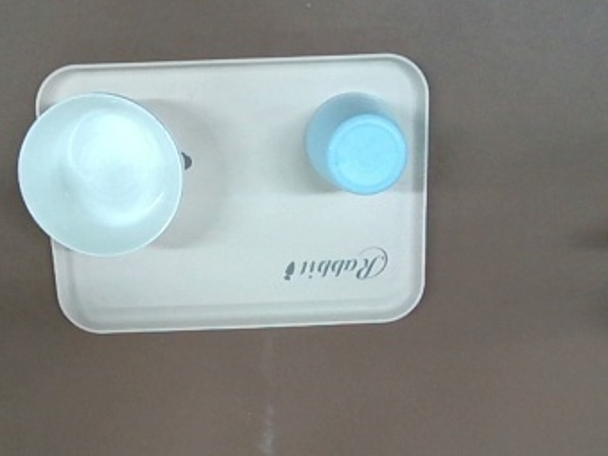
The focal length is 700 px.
The point at (x=248, y=205) and the tray at (x=221, y=298) are three inches apart.
The point at (x=20, y=124) and the point at (x=420, y=187) are thirteen inches apart.
The point at (x=314, y=130) and the point at (x=158, y=58) are five inches apart.
The point at (x=124, y=6) and the point at (x=402, y=184) are ten inches apart.
